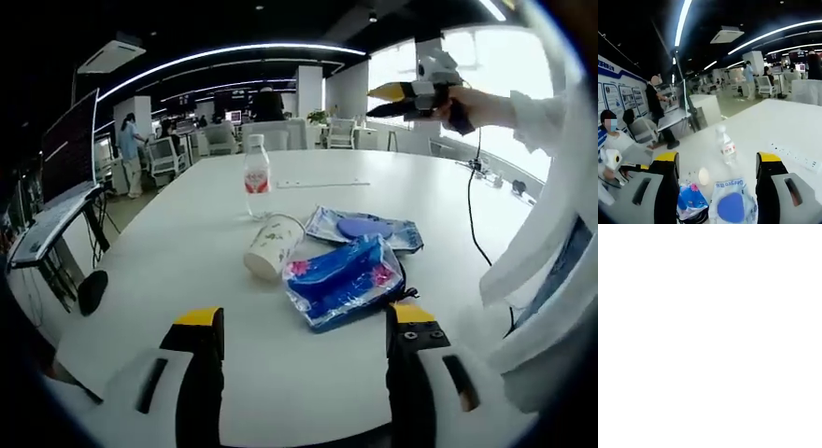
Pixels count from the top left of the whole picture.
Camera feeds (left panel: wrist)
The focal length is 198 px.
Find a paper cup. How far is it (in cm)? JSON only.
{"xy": [271, 247], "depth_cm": 24.7}
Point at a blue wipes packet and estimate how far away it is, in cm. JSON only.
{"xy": [342, 283], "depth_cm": 23.1}
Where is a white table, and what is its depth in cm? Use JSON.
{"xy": [168, 252], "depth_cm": 30.9}
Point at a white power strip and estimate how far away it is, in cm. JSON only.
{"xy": [314, 184], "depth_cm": 59.6}
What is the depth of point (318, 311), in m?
0.208
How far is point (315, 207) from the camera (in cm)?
46.8
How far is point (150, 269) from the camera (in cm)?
26.6
